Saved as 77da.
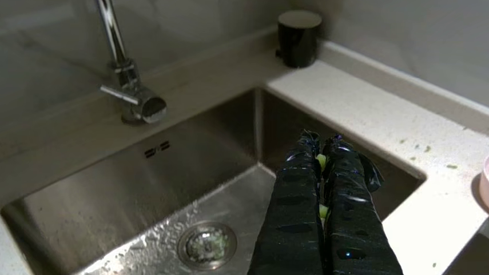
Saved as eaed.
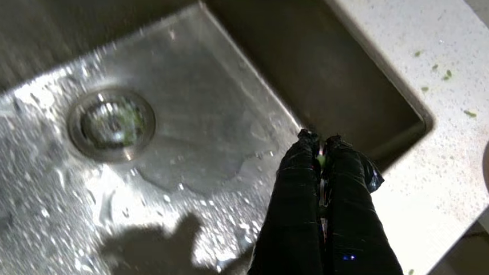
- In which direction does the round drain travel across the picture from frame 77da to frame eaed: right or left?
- Left.
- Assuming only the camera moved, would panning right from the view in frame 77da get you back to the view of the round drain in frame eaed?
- Yes.
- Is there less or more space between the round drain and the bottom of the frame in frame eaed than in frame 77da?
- More.
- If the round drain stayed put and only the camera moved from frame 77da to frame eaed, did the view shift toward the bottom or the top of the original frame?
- The bottom.
